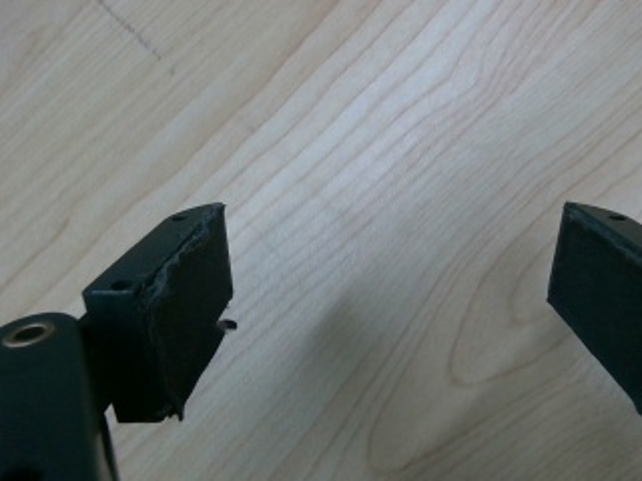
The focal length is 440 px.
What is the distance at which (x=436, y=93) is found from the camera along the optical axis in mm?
132

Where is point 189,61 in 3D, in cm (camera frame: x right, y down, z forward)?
(-4.9, -6.8, 16.8)

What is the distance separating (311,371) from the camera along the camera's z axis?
0.383 feet

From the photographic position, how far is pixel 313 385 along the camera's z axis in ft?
0.379

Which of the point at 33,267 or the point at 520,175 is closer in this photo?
the point at 520,175

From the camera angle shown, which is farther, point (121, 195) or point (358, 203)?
point (121, 195)

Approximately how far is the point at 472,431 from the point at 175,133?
134mm

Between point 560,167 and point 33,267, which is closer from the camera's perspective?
point 560,167

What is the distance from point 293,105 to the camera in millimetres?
147

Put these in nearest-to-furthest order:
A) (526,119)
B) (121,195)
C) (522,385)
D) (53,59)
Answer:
1. (522,385)
2. (526,119)
3. (121,195)
4. (53,59)

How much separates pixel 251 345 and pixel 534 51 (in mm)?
121

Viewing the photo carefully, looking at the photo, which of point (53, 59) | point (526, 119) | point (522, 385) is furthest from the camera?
point (53, 59)

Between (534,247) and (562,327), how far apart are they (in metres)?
0.021

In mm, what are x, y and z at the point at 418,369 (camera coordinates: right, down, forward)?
(25, 33, 109)

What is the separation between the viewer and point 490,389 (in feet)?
0.335

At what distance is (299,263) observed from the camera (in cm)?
12.8

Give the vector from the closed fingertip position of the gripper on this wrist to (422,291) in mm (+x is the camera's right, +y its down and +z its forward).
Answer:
(7, 7, 3)

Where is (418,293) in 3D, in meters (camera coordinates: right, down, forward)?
(0.026, 0.014, 0.115)

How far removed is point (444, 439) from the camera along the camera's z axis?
0.334ft

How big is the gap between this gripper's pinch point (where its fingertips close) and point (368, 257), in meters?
0.013

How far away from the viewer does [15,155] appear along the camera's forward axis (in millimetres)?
179

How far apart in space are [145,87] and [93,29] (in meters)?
0.047

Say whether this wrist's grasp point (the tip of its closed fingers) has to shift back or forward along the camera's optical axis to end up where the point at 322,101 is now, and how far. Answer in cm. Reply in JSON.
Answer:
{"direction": "forward", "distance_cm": 3.3}

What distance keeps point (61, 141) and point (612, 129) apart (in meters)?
0.189

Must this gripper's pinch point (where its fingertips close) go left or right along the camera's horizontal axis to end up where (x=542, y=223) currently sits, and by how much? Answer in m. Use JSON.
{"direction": "right", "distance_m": 0.038}

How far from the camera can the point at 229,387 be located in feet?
0.402

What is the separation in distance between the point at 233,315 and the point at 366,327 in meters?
0.039
